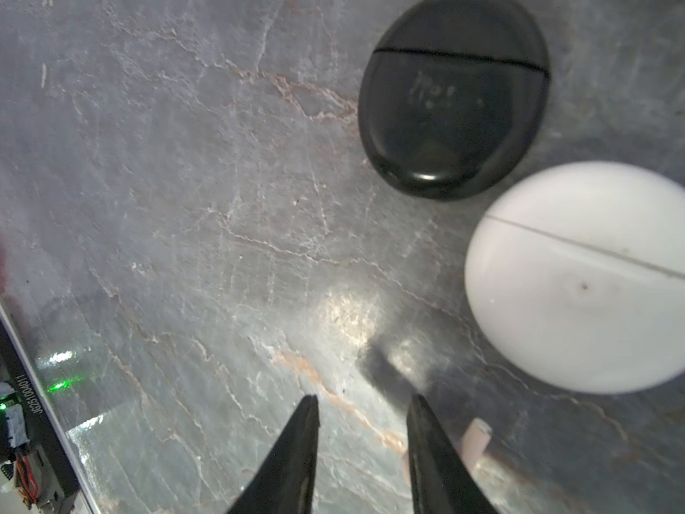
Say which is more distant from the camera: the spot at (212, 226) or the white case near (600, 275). spot at (212, 226)
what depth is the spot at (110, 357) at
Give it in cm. 21.4
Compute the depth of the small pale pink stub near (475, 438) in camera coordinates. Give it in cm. 9.3
